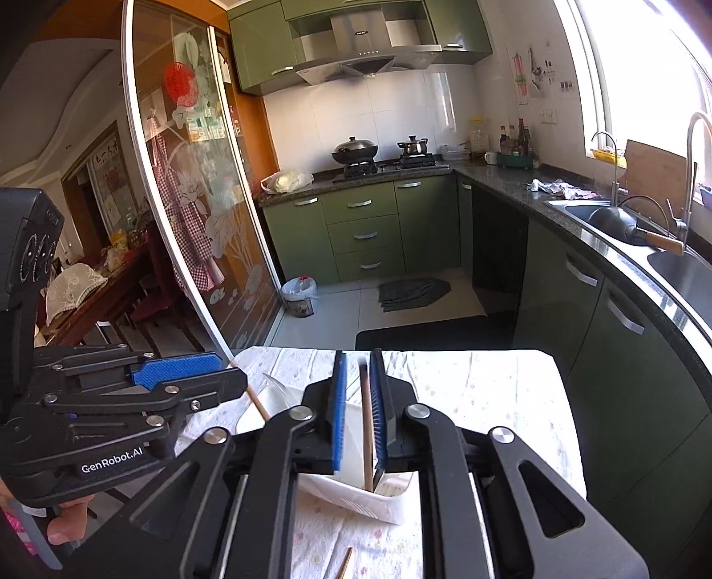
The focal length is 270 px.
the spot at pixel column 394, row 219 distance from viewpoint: 1.7 metres
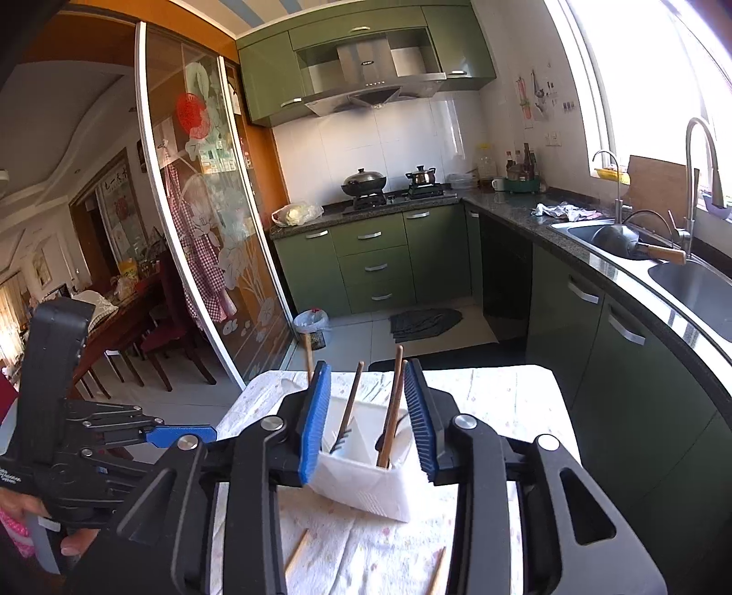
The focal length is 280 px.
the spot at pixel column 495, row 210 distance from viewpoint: 1.1 metres
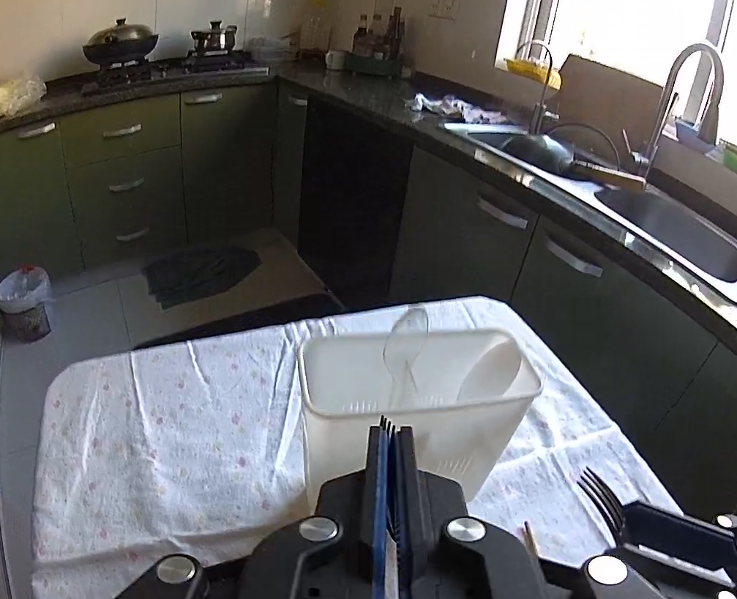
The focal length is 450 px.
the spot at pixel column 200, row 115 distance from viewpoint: 1.5 metres
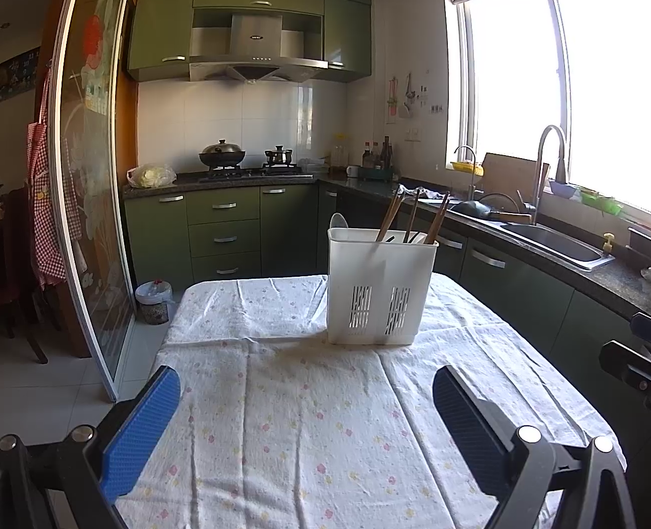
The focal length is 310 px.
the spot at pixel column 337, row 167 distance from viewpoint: 2.5 metres
